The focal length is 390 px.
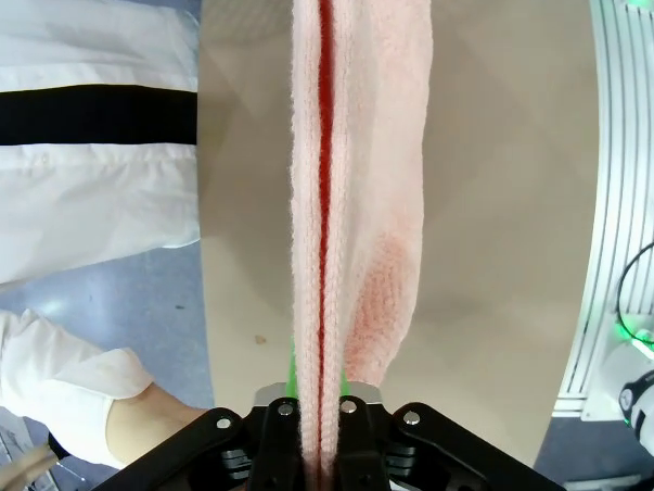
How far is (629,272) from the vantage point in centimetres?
58.0

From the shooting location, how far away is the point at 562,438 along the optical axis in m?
1.451

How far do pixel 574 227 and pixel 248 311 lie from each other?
1.673 ft

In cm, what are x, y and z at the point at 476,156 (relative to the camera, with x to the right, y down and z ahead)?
(20.0, -11.8, 49.2)

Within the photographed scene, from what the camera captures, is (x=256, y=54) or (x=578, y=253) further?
(x=256, y=54)

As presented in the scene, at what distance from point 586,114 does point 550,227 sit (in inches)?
6.65

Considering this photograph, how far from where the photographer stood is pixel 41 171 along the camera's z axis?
0.342m

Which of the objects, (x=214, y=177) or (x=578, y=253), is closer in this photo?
(x=578, y=253)

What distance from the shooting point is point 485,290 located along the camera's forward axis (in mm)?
523

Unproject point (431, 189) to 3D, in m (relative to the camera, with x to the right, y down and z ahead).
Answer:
(0.140, -0.076, 0.515)

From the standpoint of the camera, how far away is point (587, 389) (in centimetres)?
64.0

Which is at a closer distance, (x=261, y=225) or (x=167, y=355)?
(x=261, y=225)

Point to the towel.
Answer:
(336, 204)

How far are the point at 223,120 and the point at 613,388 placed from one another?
83.3 centimetres

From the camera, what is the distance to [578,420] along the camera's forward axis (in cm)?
141.4

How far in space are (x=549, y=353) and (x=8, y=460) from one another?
473.0 centimetres

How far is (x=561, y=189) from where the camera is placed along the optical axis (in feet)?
1.541

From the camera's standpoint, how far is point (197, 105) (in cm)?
57.3
